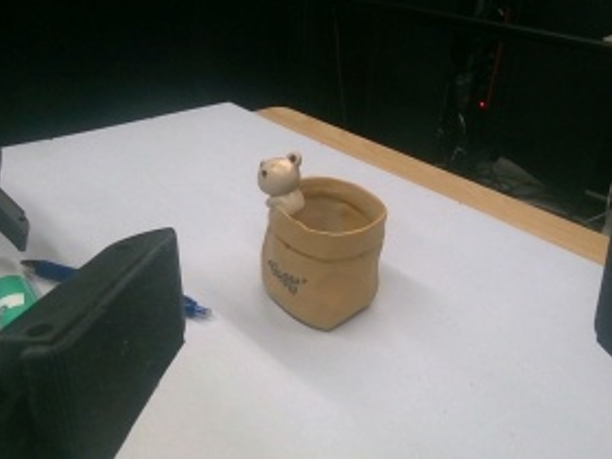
[INFO] which nearer point column 195, row 193 vs the tan pouch at column 320, row 252: tan pouch at column 320, row 252
[INFO] the glue stick at column 7, row 289 distance from viewpoint (feet): 1.0
[INFO] the tan pouch at column 320, row 252 / the glue stick at column 7, row 289 distance (feet): 0.6
[INFO] depth to point column 189, row 90 (feet): 4.2
[INFO] point column 523, row 90 / point column 374, row 62 distance (feet): 2.3
[INFO] range to point column 560, row 97 (feet): 5.5
[INFO] point column 245, row 130 z-depth (feet): 2.1
[INFO] point column 374, row 62 camera depth (feet): 5.0
